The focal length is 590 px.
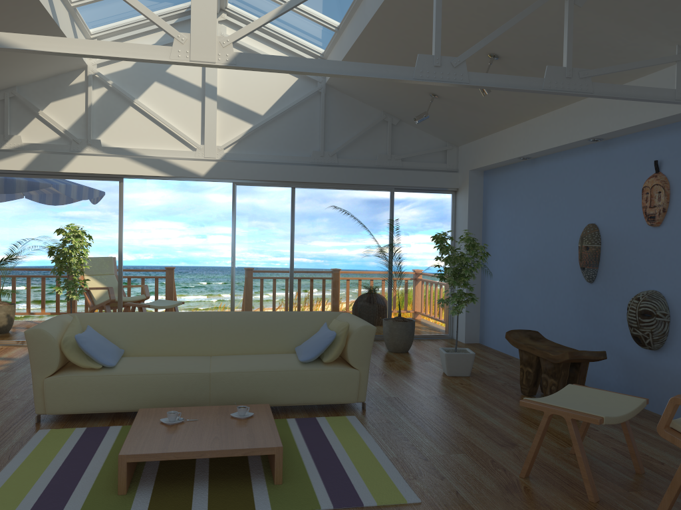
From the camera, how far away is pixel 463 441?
3.78 metres

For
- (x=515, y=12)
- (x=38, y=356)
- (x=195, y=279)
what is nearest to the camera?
(x=38, y=356)

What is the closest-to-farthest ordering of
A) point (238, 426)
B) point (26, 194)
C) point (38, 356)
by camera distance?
point (238, 426) → point (38, 356) → point (26, 194)

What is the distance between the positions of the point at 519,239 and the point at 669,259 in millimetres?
2247

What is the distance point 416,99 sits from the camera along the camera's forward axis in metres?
6.70

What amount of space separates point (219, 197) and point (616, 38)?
10652 mm

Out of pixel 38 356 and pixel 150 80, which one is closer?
pixel 38 356

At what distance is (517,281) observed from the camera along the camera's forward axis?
6.61 metres

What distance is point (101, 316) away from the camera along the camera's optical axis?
4.72m

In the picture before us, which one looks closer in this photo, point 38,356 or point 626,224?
point 38,356

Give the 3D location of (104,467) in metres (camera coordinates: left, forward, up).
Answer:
(1.29, 3.21, -1.16)

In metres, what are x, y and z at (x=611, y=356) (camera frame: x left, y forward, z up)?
(-2.31, 5.03, -0.87)

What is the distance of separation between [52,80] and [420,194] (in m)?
4.65

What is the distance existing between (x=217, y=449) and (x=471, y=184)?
5.39 meters

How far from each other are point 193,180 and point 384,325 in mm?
2854

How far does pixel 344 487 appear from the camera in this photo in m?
3.01

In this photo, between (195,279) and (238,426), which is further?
(195,279)

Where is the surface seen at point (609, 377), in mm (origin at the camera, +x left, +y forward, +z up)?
(-2305, 5053, -1051)

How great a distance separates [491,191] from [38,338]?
17.4 ft

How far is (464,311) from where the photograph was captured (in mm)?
7529

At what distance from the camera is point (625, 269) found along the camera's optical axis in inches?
192

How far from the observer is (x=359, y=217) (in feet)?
24.8

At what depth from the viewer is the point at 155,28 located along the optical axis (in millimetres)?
7013
